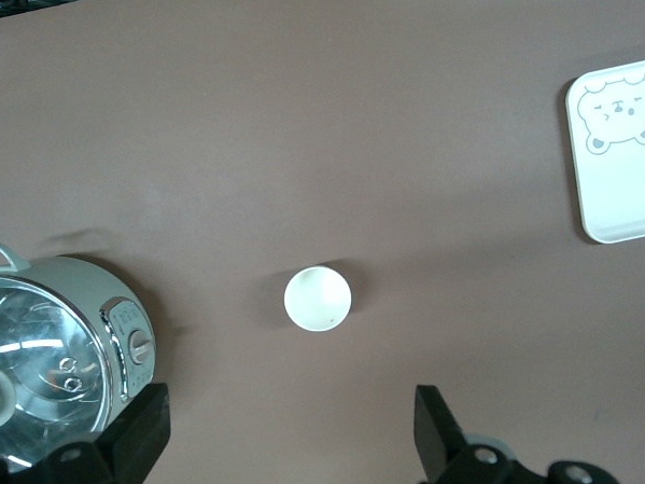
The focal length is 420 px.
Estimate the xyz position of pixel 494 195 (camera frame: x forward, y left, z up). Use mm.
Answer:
(558, -229, 62)

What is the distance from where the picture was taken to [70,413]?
490 millimetres

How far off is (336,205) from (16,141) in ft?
1.437

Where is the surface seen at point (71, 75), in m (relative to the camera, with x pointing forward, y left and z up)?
(0.546, 0.331, 0.219)

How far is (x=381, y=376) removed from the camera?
0.580m

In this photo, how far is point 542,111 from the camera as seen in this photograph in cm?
54.8

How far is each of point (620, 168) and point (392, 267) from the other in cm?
32.6

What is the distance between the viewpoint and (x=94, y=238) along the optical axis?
56.4cm

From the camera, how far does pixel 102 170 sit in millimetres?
556

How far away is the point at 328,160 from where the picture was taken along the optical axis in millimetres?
555

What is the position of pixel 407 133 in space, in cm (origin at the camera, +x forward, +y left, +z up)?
(55.1, -11.2, 14.3)

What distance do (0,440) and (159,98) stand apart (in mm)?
456

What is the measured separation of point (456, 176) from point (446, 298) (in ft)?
0.539

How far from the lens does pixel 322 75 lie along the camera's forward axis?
546 mm

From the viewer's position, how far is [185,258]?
566 millimetres

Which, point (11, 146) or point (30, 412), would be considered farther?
point (11, 146)

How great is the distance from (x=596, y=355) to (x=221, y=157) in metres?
0.581

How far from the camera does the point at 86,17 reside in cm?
54.0

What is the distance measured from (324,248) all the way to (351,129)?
16.0 centimetres
